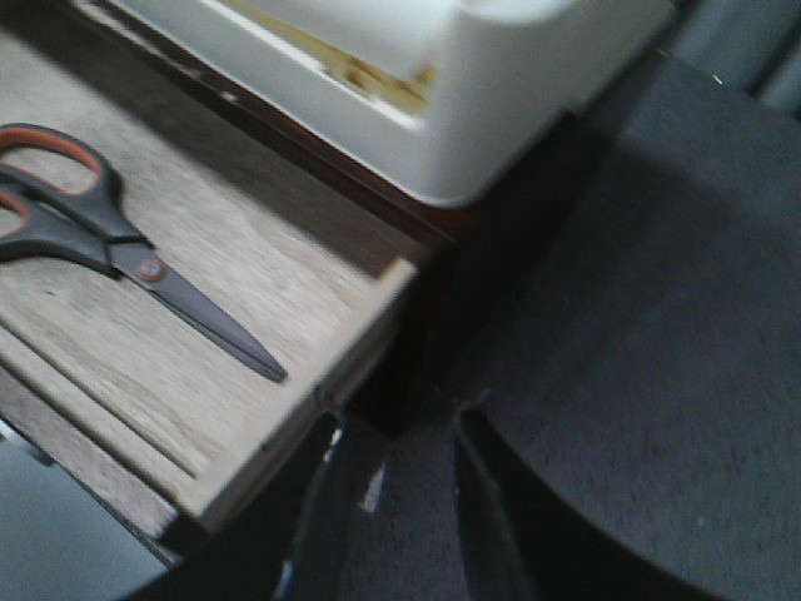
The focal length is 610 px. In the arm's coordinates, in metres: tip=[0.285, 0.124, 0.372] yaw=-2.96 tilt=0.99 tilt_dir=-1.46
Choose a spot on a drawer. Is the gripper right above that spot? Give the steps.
Drawer: pixel (304, 268)
Spot straight below the gripper: below the picture
Offset right in the picture ≈ -0.033 m
Offset up in the picture ≈ 0.135 m
Picture right, in the arm's axes = (cos(yaw), sin(yaw)) = (cos(-2.96), sin(-2.96)) = (-0.984, -0.181)
Picture up, in the arm's axes = (-sin(yaw), cos(yaw)) = (0.181, -0.984)
Move = offset right × picture right + offset up × picture up = -0.033 × (-0.984, -0.181) + 0.135 × (0.181, -0.984) = (0.057, -0.127) m
New position = tip + move = (0.285, 0.124) + (0.057, -0.127) = (0.342, -0.003) m
Length of the move = √(0.057² + (-0.127)²) = 0.139 m
Lined up (within 0.02 m)? 0.139 ≥ 0.02, so no
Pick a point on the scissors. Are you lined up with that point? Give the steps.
Scissors: pixel (90, 234)
Spot straight below the gripper: below the picture
Offset right in the picture ≈ -0.132 m
Offset up in the picture ≈ 0.147 m
Picture right, in the arm's axes = (cos(yaw), sin(yaw)) = (cos(-2.96), sin(-2.96)) = (-0.984, -0.181)
Picture up, in the arm's axes = (-sin(yaw), cos(yaw)) = (0.181, -0.984)
Move = offset right × picture right + offset up × picture up = -0.132 × (-0.984, -0.181) + 0.147 × (0.181, -0.984) = (0.156, -0.121) m
New position = tip + move = (0.285, 0.124) + (0.156, -0.121) = (0.441, 0.003) m
Length of the move = √(0.156² + (-0.121)²) = 0.197 m
Lined up (within 0.02 m)? 0.197 ≥ 0.02, so no
